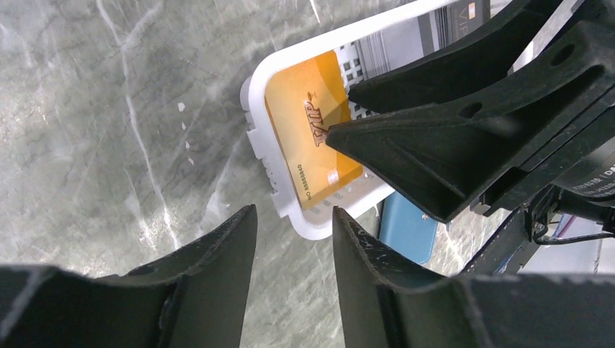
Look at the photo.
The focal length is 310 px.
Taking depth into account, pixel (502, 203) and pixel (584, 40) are 0.080 meters apart.
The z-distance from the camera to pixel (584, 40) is 0.099 meters.
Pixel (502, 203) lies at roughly 0.154 meters from the camera.
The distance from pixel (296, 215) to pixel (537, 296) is 0.144 meters.
